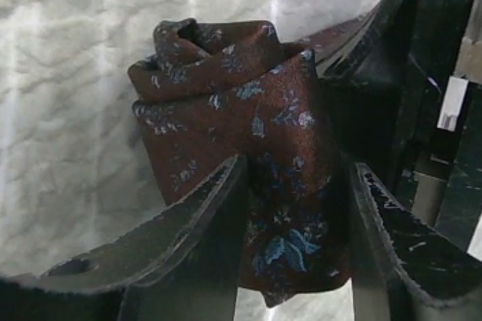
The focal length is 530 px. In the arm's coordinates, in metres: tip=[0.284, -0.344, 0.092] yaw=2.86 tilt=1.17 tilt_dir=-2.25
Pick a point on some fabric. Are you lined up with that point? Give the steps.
Fabric: at (226, 91)
Going straight down, the gripper lands at: (297, 172)
Error right in the image: about -0.023 m
Error up in the image: about 0.021 m
Image right, in the arm's axes = (cos(yaw), sin(yaw)) = (cos(2.86), sin(2.86)) = (-0.961, 0.278)
Image up, in the arm's axes = (-sin(yaw), cos(yaw)) = (-0.278, -0.961)
Move = error right * image right + error up * image up = -0.023 * (-0.961, 0.278) + 0.021 * (-0.278, -0.961) = (0.016, -0.027) m
Target = tip + move = (0.284, -0.344) + (0.016, -0.027) = (0.300, -0.371) m
Distance to move = sqrt(0.016^2 + (-0.027)^2) = 0.031 m
Lined up (within 0.02 m)? 0.031 >= 0.02, so no
